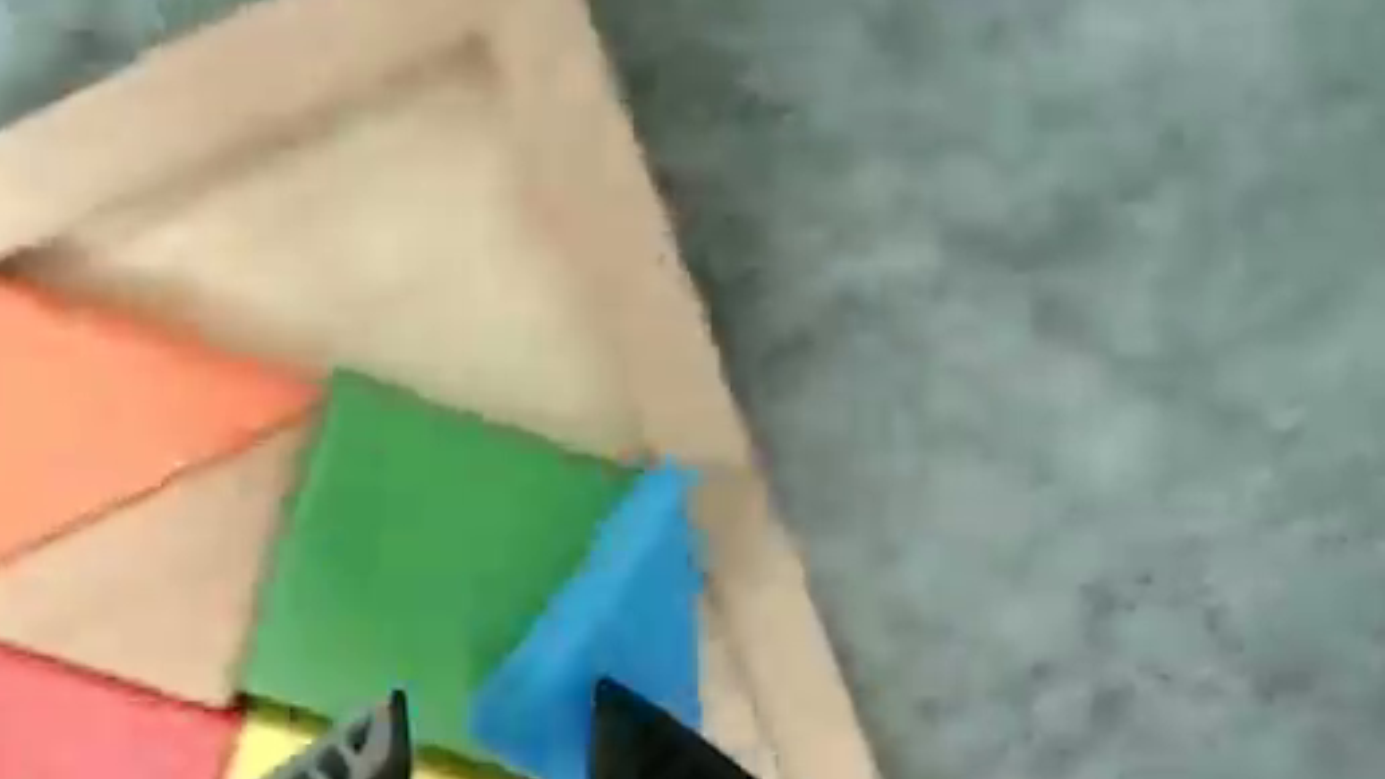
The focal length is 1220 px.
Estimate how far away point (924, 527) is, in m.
0.137
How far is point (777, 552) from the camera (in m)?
0.130
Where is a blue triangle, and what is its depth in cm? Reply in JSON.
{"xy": [616, 603], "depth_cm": 12.7}
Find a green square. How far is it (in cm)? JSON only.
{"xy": [417, 533], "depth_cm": 12.9}
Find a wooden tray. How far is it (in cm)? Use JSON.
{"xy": [656, 304], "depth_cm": 12.0}
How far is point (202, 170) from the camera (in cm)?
11.7
